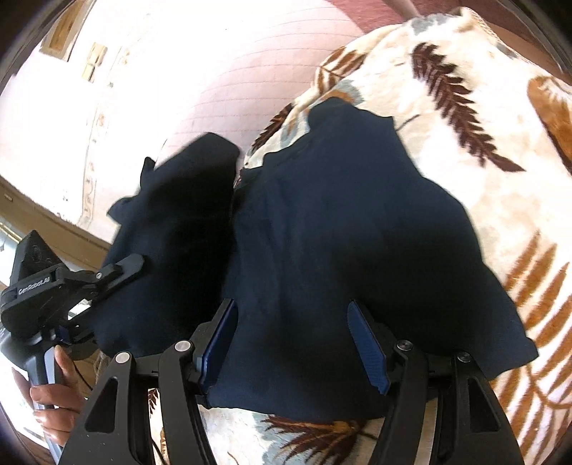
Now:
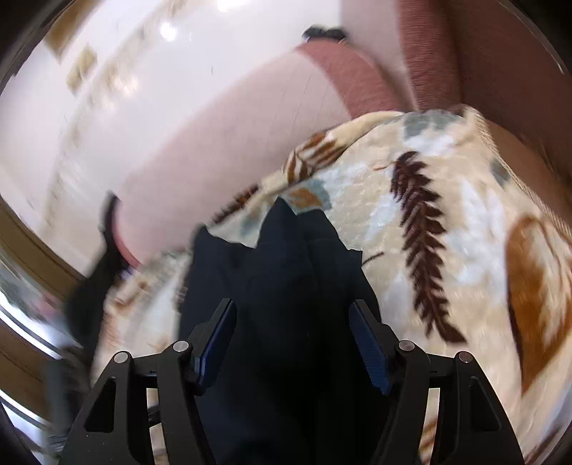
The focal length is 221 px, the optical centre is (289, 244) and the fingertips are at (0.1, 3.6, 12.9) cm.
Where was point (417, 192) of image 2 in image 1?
[436, 70]
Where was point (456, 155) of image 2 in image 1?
[461, 37]
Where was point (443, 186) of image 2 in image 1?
[456, 57]
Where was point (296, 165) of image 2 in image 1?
[324, 77]
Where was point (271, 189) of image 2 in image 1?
[305, 102]
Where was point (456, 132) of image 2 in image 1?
[457, 22]
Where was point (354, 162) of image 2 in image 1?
[375, 62]
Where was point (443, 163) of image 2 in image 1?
[451, 42]
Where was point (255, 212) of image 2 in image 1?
[293, 124]
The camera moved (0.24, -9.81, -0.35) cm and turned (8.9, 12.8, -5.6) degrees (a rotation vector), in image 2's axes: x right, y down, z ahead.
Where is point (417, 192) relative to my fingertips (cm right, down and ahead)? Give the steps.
Same point in image 1: (436, 70)
Lens distortion: too large to triangulate
Estimated depth ≈ 21.2 cm
Right of the camera ≈ 14.3 cm
Down from the camera ≈ -5.7 cm
From the fingertips = (right, down, depth) − fingertips = (14.3, -5.7, 21.2) − (0.1, 3.6, 12.9) = (14.2, -9.3, 8.3) cm
If I closed now, would that point be between the fingertips? no
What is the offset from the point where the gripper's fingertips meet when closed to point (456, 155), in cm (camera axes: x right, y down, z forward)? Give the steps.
Same point in image 1: (461, 37)
Lens distortion: too large to triangulate
Estimated depth ≈ 17.8 cm
Right of the camera ≈ 18.6 cm
Down from the camera ≈ -9.9 cm
From the fingertips = (right, down, depth) − fingertips = (18.6, -9.9, 17.8) − (0.1, 3.6, 12.9) = (18.5, -13.5, 4.9) cm
If I closed now, would that point be between the fingertips? no
